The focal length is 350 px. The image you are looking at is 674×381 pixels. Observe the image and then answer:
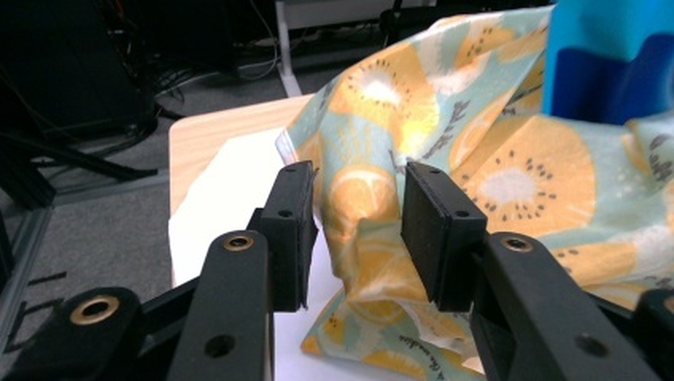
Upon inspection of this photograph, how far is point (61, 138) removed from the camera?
4.291 ft

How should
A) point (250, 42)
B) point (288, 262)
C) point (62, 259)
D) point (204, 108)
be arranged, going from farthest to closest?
1. point (250, 42)
2. point (204, 108)
3. point (62, 259)
4. point (288, 262)

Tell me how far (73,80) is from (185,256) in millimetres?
1308

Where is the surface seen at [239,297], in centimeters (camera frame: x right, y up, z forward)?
(-1.6, -1.8, 5.8)

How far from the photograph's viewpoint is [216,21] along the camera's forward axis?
1447 mm

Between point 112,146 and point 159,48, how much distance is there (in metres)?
0.630

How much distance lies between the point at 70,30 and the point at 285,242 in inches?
57.49

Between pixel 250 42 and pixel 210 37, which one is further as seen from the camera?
pixel 250 42

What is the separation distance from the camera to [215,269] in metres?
0.065

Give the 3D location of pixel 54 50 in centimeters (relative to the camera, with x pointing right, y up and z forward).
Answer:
(-93.4, 46.8, 113.4)

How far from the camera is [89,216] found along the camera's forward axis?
3.787ft

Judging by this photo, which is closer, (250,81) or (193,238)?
(193,238)

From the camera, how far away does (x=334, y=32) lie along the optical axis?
7.164 ft

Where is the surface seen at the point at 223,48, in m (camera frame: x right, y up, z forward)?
(-0.506, 0.637, 1.534)

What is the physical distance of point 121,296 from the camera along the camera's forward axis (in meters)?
0.061

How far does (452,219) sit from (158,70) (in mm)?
2034

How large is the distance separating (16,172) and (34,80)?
0.322 m

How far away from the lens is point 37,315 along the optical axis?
3.030ft

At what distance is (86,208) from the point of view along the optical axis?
1.179 m

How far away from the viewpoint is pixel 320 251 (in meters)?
0.291

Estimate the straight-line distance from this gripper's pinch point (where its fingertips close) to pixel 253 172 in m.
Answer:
0.273

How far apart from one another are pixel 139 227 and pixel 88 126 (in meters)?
0.536

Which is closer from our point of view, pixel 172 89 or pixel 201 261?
pixel 201 261

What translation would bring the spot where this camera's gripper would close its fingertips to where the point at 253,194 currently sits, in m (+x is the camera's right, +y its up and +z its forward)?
(-0.092, 0.004, 0.230)

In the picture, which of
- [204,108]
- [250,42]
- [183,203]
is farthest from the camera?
[250,42]

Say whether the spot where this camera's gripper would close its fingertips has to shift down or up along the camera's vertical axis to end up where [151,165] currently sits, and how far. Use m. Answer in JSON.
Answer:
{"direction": "up", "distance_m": 0.105}

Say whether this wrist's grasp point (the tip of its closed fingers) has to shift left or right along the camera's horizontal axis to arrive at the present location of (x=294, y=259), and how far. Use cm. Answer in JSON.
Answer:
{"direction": "left", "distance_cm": 1.9}
